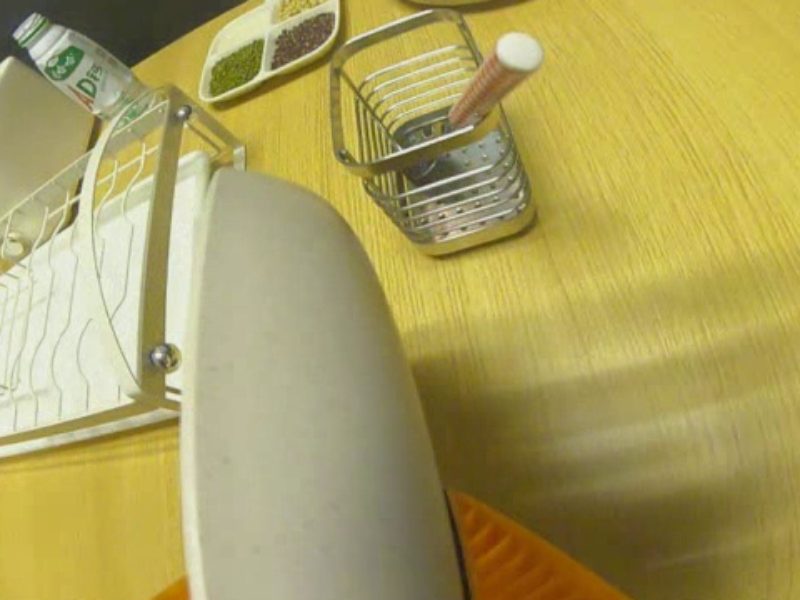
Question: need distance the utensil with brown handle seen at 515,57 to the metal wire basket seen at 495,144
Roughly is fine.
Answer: about 14 cm

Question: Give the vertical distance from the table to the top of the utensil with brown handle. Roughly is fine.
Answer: about 15 cm

